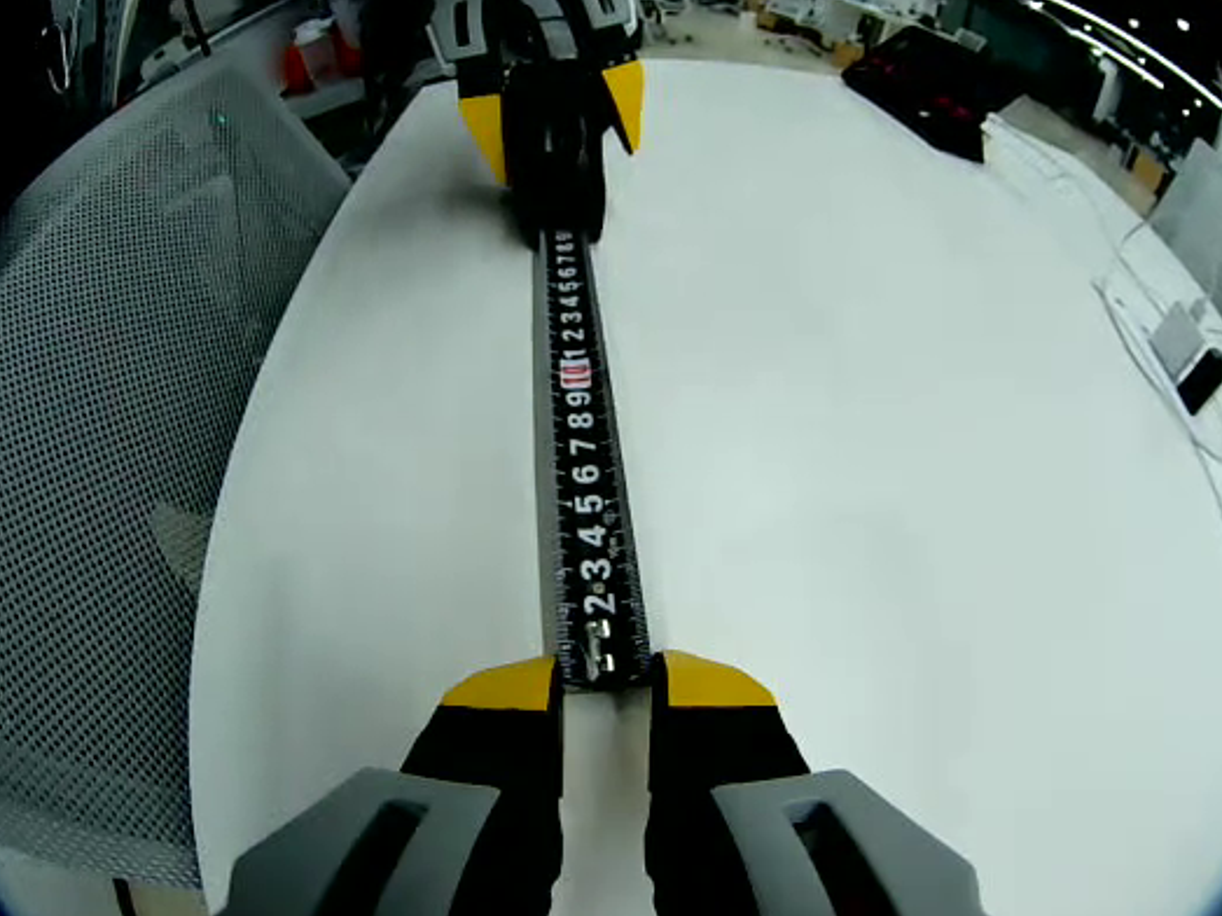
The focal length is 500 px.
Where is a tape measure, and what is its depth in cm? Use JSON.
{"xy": [594, 566], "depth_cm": 13.3}
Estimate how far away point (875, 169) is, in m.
0.306
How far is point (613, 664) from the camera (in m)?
0.115
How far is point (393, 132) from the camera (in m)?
0.364
